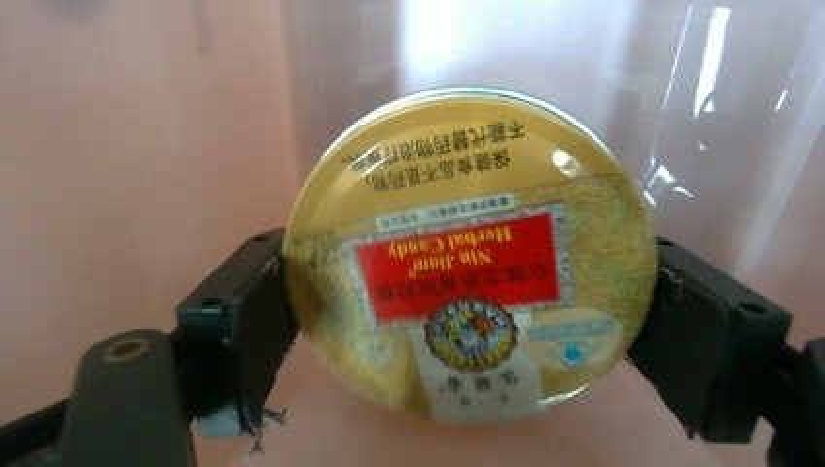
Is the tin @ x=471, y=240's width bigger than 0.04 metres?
yes
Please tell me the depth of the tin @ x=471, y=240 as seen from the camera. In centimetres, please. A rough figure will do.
8
